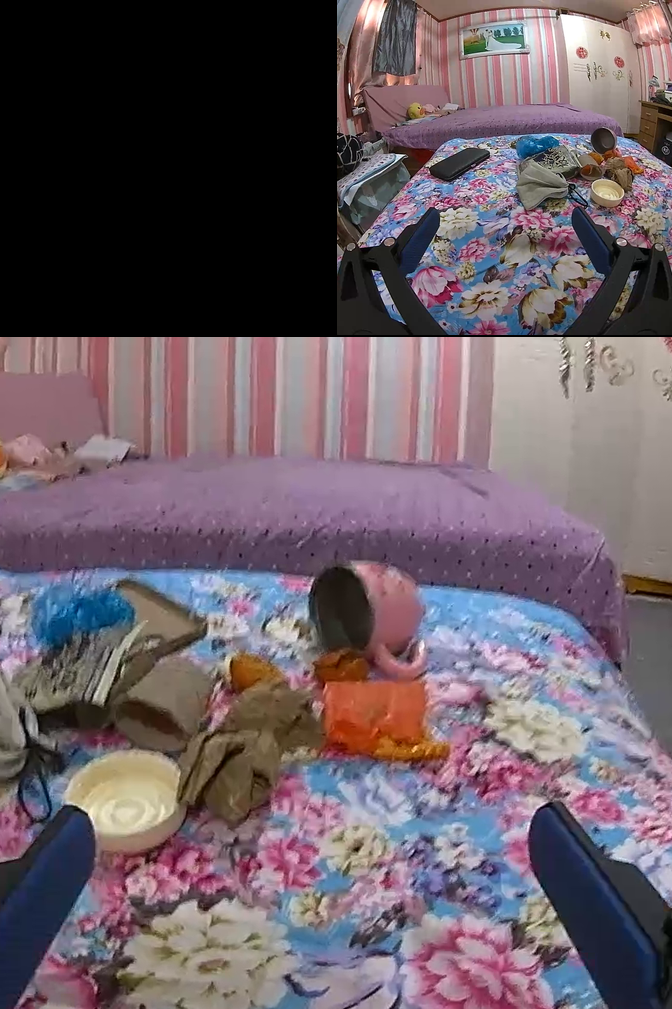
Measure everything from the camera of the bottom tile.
Prompt: Quick one: the orange wrapper near 377,719 or the purple bed near 240,517, which is farther out from the camera? Tell me briefly.
Response: The purple bed, I'd say.

Prompt: What's the range from the camera to the cream round lid near 128,800? No need to be exact. Tell me briefly.
Response: About 247 millimeters from the camera.

Prompt: Order the pink mug near 367,617 and the floral bedspread near 272,962 by distance to the camera: which is closest? Tell me briefly.
Response: The floral bedspread is in front.

Prompt: Give me the range from the camera to the blue plastic bag near 76,612. No need to be exact. Tell me briefly.
Response: 370 millimeters or so.

